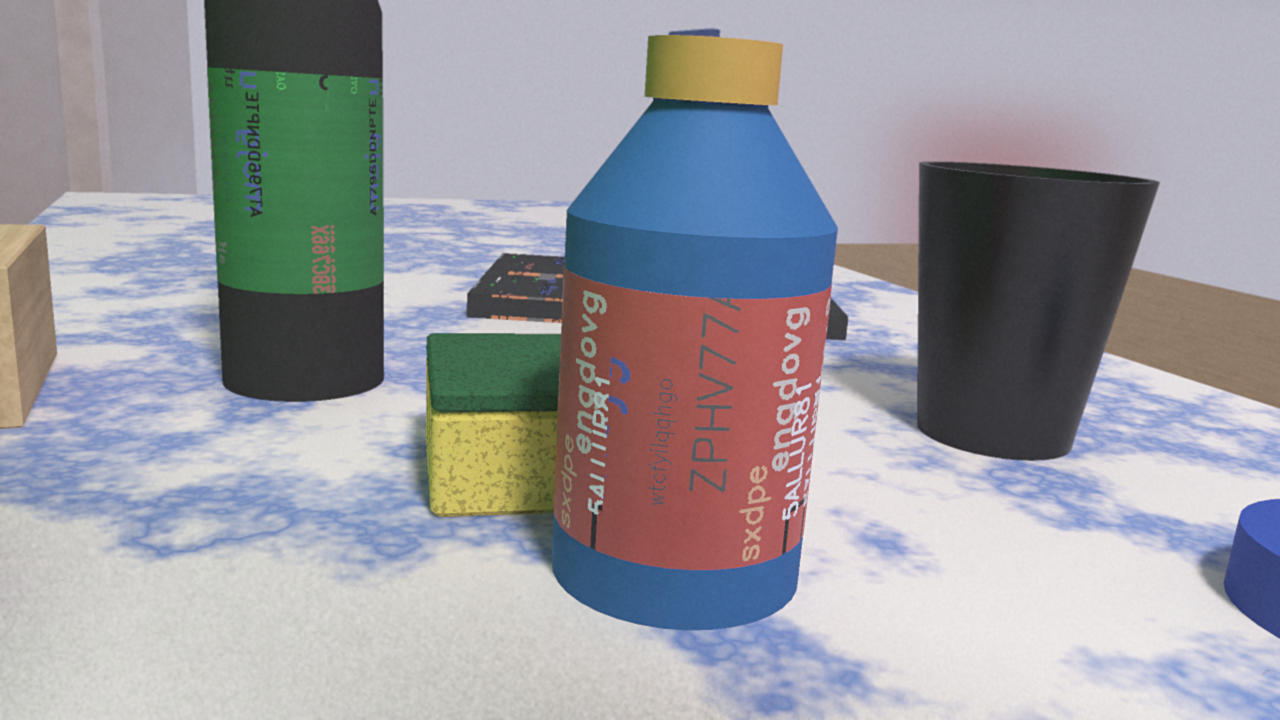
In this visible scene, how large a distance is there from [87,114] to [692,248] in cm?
263.0

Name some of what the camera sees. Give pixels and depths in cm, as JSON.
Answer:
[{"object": "bottle", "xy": [692, 351], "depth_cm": 20.8}]

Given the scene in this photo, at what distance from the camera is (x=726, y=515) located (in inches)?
8.60

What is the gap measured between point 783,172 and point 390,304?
353 millimetres

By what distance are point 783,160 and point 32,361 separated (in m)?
0.274

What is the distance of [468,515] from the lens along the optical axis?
27.6 centimetres

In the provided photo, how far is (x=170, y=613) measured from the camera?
21.8 centimetres

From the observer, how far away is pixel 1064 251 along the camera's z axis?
0.321m

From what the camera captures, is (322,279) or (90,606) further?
(322,279)

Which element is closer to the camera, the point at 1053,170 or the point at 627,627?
the point at 627,627

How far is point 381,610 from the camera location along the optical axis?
225 mm

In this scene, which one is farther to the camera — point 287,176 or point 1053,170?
point 1053,170

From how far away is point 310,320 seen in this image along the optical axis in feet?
1.169

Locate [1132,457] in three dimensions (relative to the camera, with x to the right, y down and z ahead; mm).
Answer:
(177, 35, 360)

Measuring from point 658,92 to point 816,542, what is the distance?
5.13 inches

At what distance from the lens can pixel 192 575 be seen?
235 millimetres

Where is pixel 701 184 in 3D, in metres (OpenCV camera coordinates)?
(0.013, -0.036, 0.206)

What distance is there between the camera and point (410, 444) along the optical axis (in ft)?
1.075
